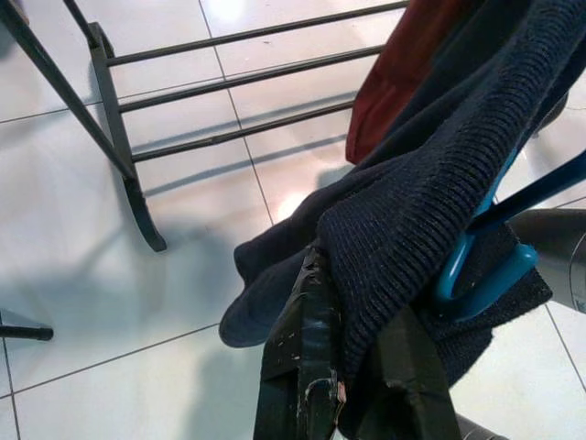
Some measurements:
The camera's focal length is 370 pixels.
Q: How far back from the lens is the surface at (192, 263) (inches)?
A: 26.1 inches
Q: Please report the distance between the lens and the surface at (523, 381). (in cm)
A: 72.8 centimeters
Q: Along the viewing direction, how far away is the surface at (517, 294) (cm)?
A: 7.8 centimeters
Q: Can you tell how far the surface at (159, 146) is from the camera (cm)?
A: 74.1 centimeters
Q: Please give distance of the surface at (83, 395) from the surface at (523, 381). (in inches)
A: 31.4 inches
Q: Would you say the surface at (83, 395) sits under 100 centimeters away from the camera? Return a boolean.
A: true
